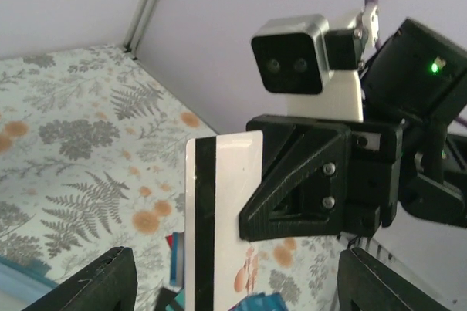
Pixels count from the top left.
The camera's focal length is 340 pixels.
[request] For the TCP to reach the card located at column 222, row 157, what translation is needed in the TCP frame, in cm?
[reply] Shift 1 cm to the left, 1 cm up and 6 cm forward.
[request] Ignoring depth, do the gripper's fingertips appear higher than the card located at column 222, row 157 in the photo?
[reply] No.
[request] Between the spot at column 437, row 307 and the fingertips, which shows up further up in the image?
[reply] In the image, the fingertips appear further up.
